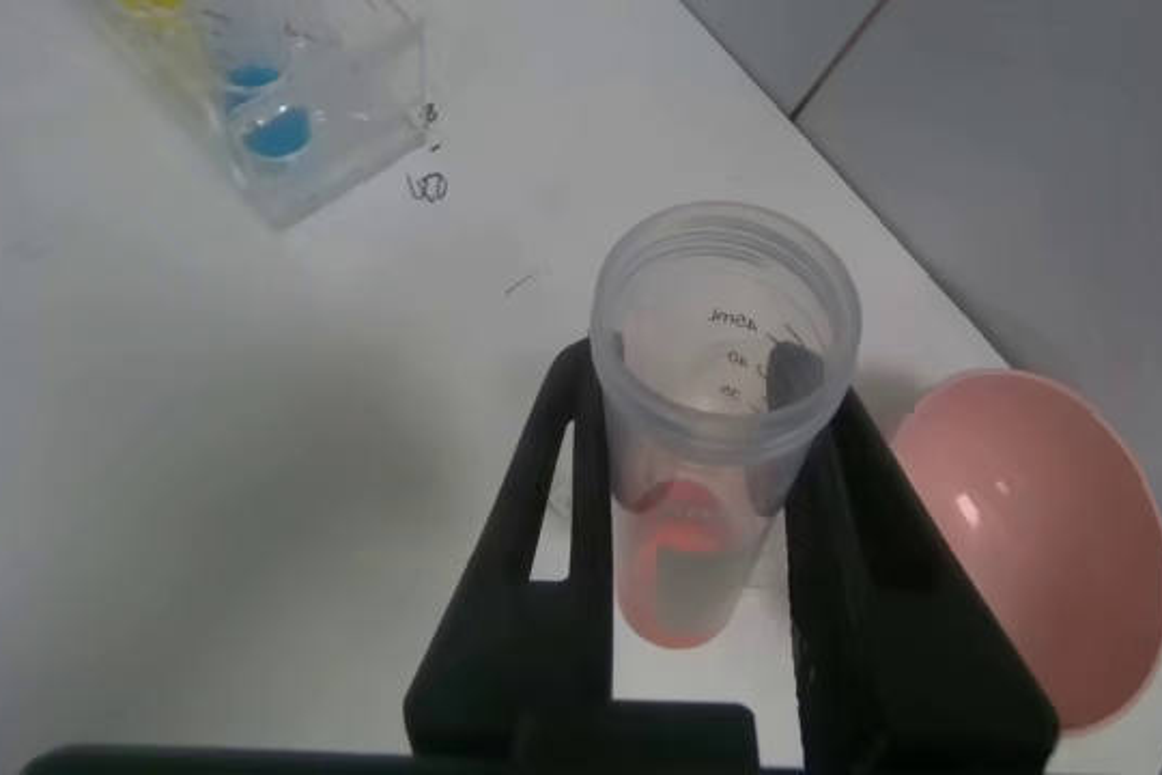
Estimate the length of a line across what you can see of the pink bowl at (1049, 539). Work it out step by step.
Actual span ~ 14.4 cm
Edge pixels: (963, 374), (1148, 675)
Apparent span = sqrt((1148 - 963)**2 + (675 - 374)**2) = 353 px
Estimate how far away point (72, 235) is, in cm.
27.9
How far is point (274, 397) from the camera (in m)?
0.287
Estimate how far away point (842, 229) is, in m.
0.393
